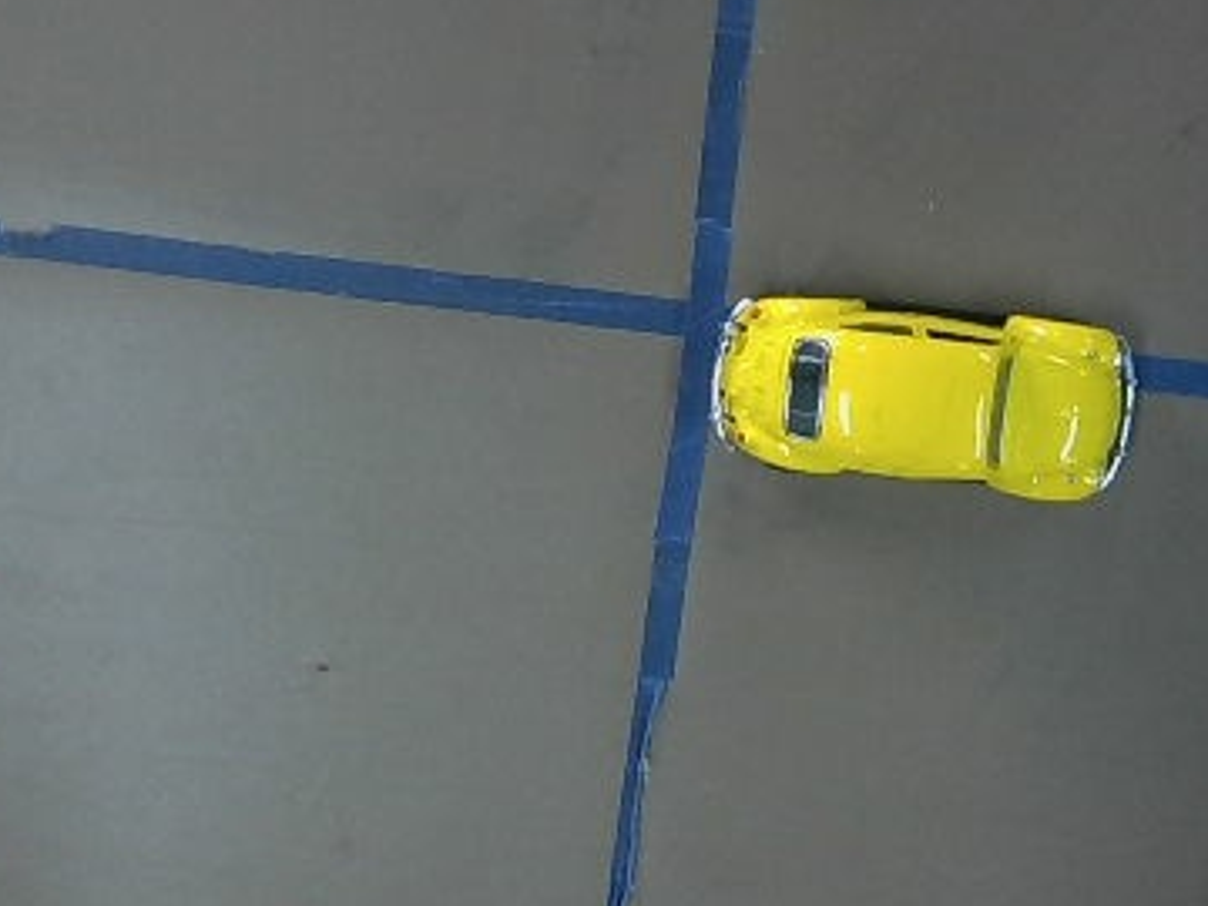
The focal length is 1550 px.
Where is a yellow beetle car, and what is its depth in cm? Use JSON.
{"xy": [827, 387], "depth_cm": 39.7}
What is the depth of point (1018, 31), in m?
0.415
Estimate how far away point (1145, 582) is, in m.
0.439
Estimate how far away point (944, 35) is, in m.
0.415
